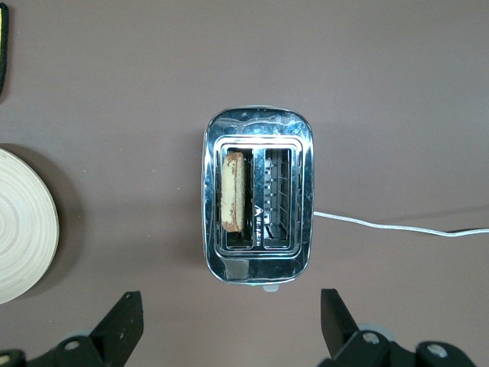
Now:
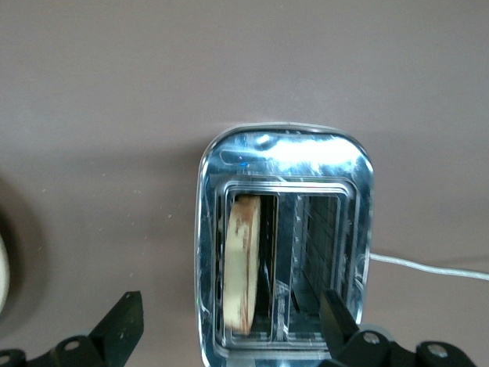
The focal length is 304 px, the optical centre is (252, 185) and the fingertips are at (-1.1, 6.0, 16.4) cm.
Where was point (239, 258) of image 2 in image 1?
[230, 178]
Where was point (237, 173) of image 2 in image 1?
[228, 135]
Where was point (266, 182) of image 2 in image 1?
[246, 141]
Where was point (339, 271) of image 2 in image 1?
[295, 198]
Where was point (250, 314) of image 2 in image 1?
[239, 218]
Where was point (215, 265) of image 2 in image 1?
[215, 196]
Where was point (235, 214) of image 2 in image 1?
[227, 156]
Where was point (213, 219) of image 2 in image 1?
[213, 165]
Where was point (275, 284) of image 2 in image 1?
[254, 208]
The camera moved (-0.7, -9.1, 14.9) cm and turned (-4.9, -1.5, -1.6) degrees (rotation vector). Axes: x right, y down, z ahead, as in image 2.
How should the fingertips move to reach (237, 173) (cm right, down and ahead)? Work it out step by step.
Same point in image 1: (228, 135)
Lens distortion: small
Corrected for the turn = (228, 135) rotated by (4.9, 1.5, 1.6) degrees = (237, 107)
Shift in y = 107 - 173 = -66 px
Pixels from centre = 107 - 185 = -78 px
Depth = (focal length · move down - pixels from centre · move ahead) / shift = (304 · (-9.1) - (-78) · 14.9) / (-66) = (-2766.4 - (-1162.2)) / (-66) = -1604.2 / (-66) = 24.3 cm
Right of the camera = (x - centre x) · depth / focal length = (237 - 252) · 24.3 / 304 = -1.2 cm
Down from the camera = (y - centre y) · depth / focal length = (173 - 185) · 24.3 / 304 = -1.0 cm
From the fingertips = (right, down, depth) - fingertips = (-1.2, -1.0, 24.3) - (-1.1, 6.0, 16.4) = (-0.1, -7.0, 7.9) cm
Would the fingertips close on that exact spot? no
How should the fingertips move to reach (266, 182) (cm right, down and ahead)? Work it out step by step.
Same point in image 1: (246, 141)
Lens distortion: small
Corrected for the turn = (246, 141) rotated by (4.9, 1.5, 1.6) degrees = (256, 114)
Shift in y = 114 - 182 = -68 px
Pixels from centre = 114 - 185 = -71 px
Depth = (focal length · move down - pixels from centre · move ahead) / shift = (304 · (-9.1) - (-71) · 14.9) / (-68) = (-2766.4 - (-1057.9)) / (-68) = -1708.5 / (-68) = 25.1 cm
Right of the camera = (x - centre x) · depth / focal length = (266 - 252) · 25.1 / 304 = 1.2 cm
Down from the camera = (y - centre y) · depth / focal length = (182 - 185) · 25.1 / 304 = -0.2 cm
From the fingertips = (right, down, depth) - fingertips = (1.2, -0.2, 25.1) - (-1.1, 6.0, 16.4) = (2.3, -6.2, 8.7) cm
Would the fingertips close on that exact spot? no
